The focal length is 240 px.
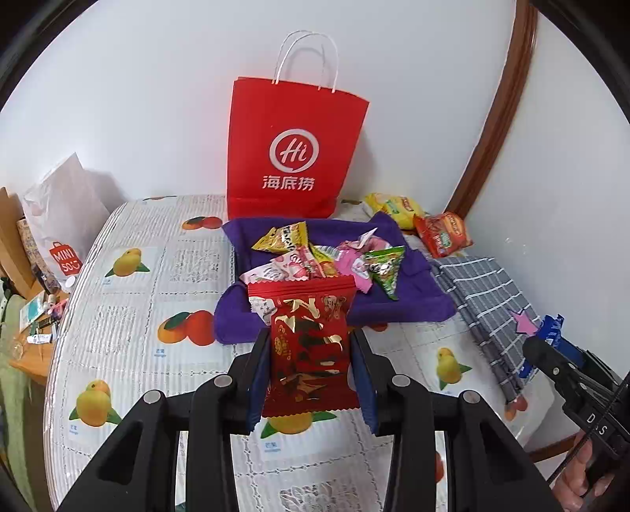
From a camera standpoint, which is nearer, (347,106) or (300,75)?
(347,106)

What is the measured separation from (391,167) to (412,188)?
0.11 metres

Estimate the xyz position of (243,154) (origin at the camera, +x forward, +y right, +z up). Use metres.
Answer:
(0.359, -0.113, 0.199)

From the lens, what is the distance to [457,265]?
46.2 cm

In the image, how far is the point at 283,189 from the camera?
0.43m

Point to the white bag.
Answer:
(65, 220)

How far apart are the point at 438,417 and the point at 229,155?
1.388 feet

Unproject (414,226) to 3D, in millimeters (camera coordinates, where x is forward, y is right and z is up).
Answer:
(555, 256, 117)

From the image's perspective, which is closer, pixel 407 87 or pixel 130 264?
pixel 130 264

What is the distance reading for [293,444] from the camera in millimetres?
206

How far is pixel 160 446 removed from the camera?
46mm

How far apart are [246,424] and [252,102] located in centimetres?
39.0

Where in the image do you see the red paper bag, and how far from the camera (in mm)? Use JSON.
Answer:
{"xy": [295, 149], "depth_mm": 372}

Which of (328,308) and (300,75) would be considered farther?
(300,75)

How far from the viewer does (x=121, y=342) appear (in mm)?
234

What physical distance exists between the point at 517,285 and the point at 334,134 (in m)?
0.62

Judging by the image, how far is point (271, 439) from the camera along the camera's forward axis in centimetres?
20.6

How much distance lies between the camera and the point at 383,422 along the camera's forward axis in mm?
62

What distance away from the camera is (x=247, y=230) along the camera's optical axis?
40.5cm
